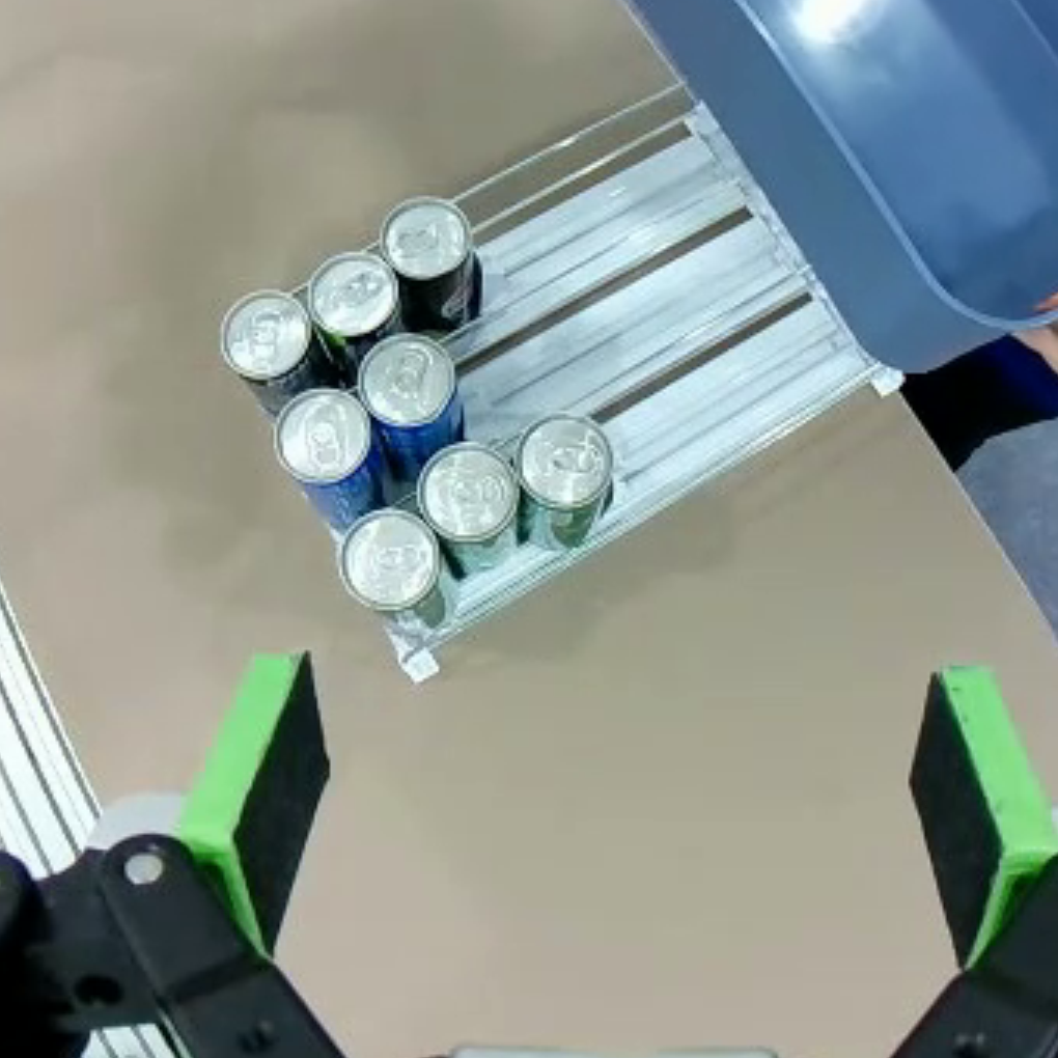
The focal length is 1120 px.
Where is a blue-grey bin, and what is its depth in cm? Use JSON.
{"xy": [959, 85], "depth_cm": 53.3}
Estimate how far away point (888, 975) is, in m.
0.627
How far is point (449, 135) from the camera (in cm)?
79.4
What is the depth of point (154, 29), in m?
0.811
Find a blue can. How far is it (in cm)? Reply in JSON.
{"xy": [325, 440], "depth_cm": 57.1}
